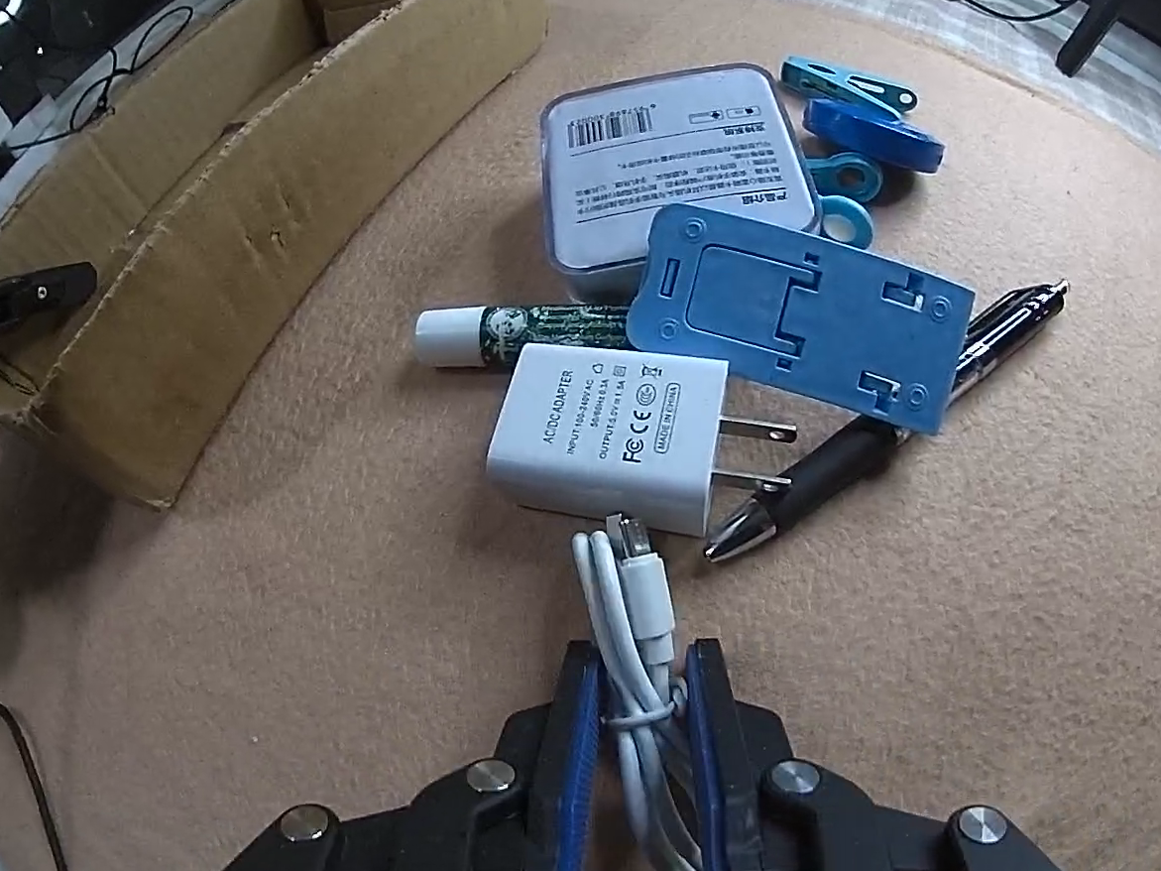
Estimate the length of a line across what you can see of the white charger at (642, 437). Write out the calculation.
Actual size: about 3.5 cm
Endpoints: (629, 515), (658, 353)
Size in pixels = sqrt((658 - 629)^2 + (515 - 353)^2) = 165 px
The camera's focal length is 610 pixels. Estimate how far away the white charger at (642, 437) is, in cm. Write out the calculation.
Distance from the camera = focal length * actual size / size in pixels = 610 * 3.5 / 165 = 12.9 cm
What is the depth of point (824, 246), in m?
0.124
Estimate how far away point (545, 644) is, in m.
0.130
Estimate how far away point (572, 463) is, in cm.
12.1
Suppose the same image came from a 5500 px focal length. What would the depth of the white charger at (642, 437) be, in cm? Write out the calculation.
Distance from the camera = focal length * actual size / size in pixels = 5500 * 3.5 / 165 = 116.7 cm
